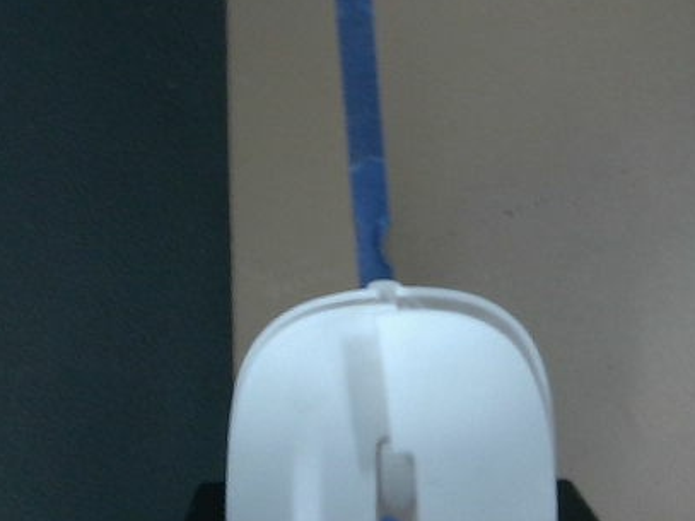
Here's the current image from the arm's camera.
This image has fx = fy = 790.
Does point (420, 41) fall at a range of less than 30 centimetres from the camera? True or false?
true
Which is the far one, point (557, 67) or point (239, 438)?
point (557, 67)
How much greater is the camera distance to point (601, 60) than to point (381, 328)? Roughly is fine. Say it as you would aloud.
nine centimetres
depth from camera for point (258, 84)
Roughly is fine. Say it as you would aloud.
twenty-one centimetres
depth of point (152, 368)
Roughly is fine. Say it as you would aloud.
twenty-two centimetres
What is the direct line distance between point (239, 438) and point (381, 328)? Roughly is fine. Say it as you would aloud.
three centimetres
